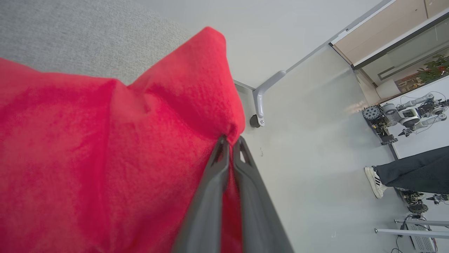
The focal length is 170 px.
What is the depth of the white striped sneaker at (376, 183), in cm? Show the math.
Real size ≈ 30.6 cm
Edges: (370, 167), (382, 196)
Apparent size = √((382 − 370)² + (196 − 167)²) = 31 px
Distance = focal length × real size / apparent size = 170 × 30.6 / 31 = 167.8 cm
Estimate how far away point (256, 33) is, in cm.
60.0
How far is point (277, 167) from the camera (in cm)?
95.3
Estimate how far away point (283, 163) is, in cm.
99.9
